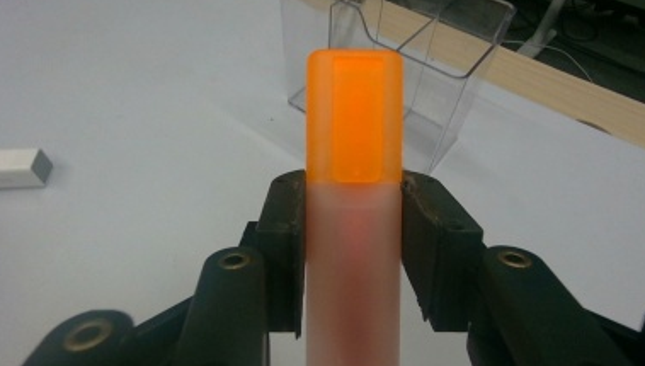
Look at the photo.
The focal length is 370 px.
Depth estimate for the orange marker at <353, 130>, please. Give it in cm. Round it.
Around 8 cm.
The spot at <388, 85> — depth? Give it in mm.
Around 83 mm.
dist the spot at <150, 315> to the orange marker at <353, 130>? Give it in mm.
Around 171 mm.
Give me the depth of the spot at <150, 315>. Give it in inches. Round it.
Around 8 in.
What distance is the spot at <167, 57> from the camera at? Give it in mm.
Around 334 mm.
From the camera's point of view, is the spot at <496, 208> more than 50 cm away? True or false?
False.
